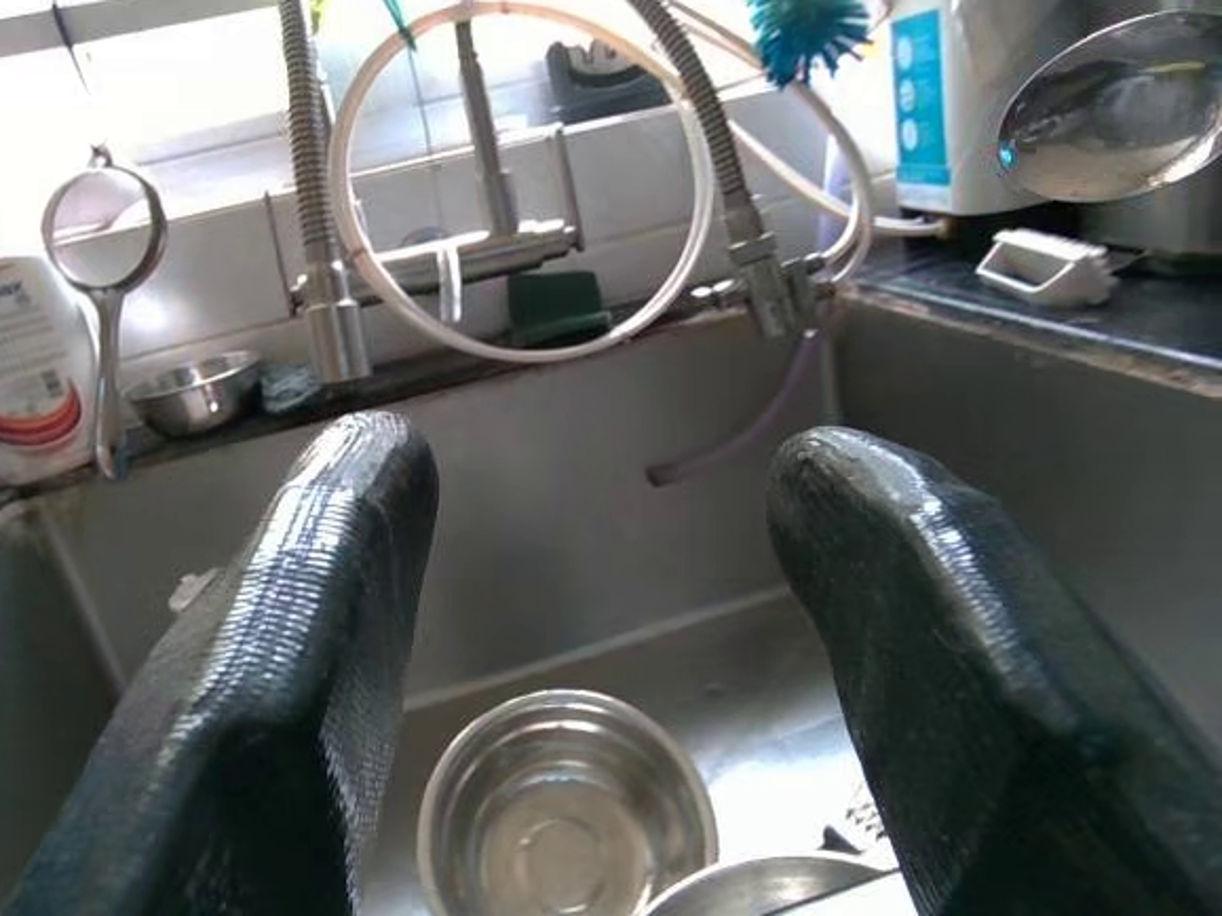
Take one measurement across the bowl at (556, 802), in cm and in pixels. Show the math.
Physical size ~ 14.5 cm
Endpoints: (423, 802), (710, 802)
Size in pixels = 710 - 423 = 287 px
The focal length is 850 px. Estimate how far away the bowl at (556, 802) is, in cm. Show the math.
Distance = focal length * physical size / size in pixels = 850 * 14.5 / 287 = 42.9 cm
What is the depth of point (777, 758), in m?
0.498
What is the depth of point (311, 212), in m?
0.358
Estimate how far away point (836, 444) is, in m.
0.094
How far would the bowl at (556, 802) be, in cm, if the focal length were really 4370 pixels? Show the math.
Distance = focal length * physical size / size in pixels = 4370 * 14.5 / 287 = 220.8 cm
